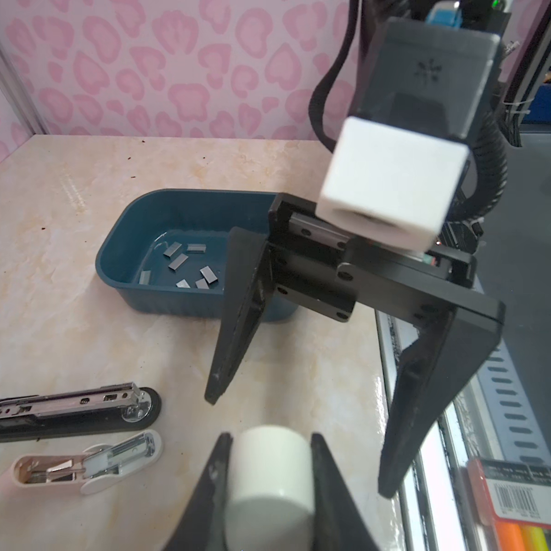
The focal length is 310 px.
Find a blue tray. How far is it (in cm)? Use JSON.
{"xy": [187, 216], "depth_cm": 44.9}
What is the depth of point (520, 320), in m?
0.350
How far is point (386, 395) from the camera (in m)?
0.308
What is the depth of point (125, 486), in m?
0.267
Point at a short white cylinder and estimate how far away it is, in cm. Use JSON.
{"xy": [269, 502], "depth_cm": 6.6}
